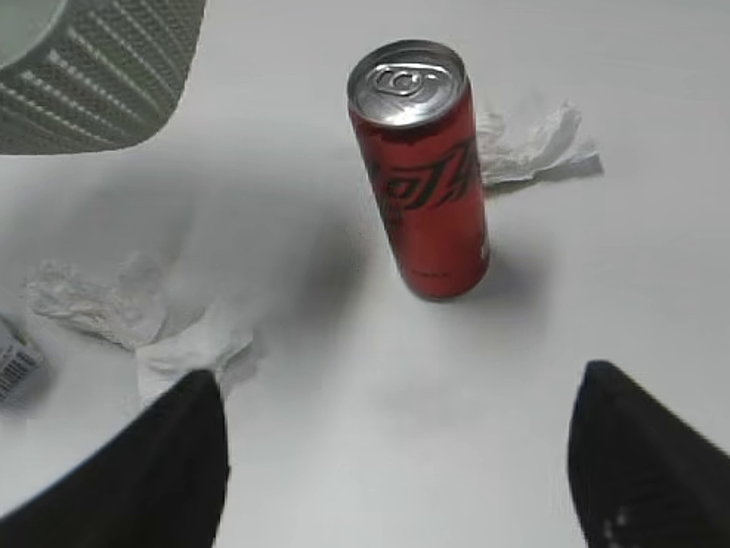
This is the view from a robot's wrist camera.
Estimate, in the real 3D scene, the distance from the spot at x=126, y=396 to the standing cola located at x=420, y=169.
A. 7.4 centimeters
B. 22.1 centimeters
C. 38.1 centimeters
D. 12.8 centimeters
B
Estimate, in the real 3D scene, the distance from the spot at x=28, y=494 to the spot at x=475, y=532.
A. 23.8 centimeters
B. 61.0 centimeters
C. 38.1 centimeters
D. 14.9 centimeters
A
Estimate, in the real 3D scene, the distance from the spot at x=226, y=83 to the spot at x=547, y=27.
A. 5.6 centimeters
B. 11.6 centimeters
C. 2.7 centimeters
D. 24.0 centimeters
D
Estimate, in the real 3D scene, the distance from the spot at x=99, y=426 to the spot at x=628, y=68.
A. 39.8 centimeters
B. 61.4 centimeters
A
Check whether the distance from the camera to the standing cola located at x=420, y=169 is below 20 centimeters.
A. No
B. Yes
A
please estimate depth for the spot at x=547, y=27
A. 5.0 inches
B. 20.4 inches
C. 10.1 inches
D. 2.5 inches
B
